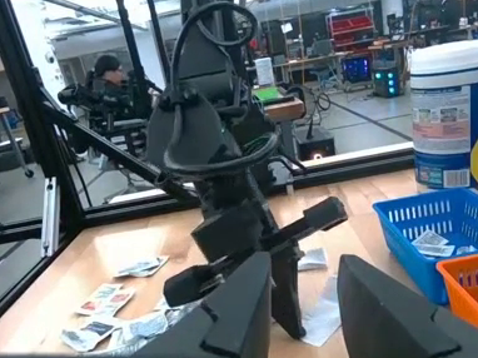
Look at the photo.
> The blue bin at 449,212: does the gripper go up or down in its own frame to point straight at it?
down
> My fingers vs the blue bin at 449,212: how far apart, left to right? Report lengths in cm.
right by 21.3
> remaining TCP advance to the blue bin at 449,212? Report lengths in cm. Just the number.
37.2
